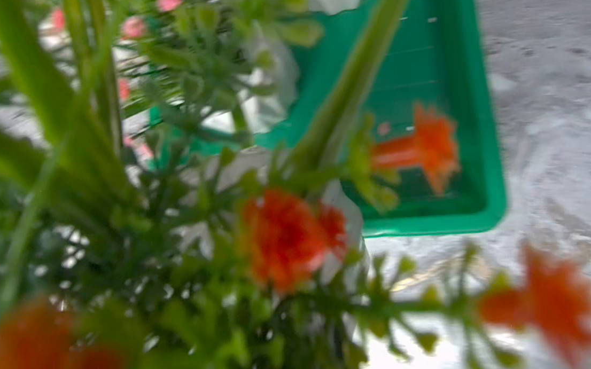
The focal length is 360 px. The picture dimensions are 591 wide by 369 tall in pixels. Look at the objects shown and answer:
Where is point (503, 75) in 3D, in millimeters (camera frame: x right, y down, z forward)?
(167, -82, 272)

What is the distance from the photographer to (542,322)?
2.95 inches

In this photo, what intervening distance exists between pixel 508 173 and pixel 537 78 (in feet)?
0.241

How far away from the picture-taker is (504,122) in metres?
0.272

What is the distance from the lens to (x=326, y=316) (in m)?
0.072

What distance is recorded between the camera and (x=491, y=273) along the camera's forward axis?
0.897 ft

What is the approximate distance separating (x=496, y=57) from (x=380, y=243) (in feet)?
0.551

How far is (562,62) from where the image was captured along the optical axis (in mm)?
261

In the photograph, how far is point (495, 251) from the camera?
0.897 feet

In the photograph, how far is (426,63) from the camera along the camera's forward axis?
28.4cm

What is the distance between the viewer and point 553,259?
26.4 centimetres

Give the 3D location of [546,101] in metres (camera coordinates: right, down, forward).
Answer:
(0.195, -0.060, 0.264)

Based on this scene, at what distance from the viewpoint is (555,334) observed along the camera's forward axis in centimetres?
7.8

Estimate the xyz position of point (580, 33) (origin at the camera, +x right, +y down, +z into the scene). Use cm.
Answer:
(22.2, -10.9, 25.8)
